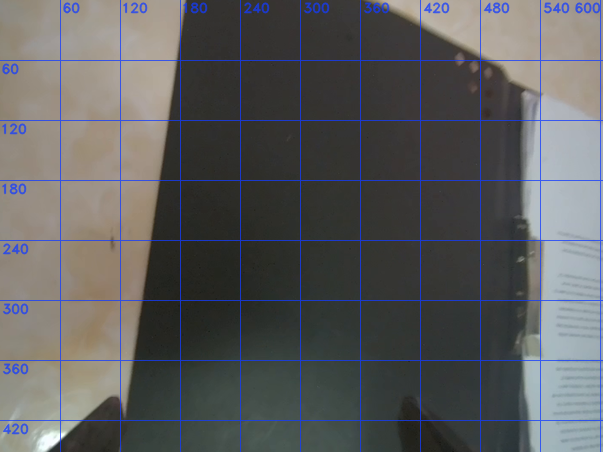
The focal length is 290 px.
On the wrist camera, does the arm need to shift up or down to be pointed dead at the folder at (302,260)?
up
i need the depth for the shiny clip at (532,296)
approximately 0.222 m
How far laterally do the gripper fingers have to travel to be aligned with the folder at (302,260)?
right 0.025 m
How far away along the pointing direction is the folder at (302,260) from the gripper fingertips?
approximately 0.078 m
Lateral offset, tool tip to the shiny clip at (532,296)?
right 0.214 m
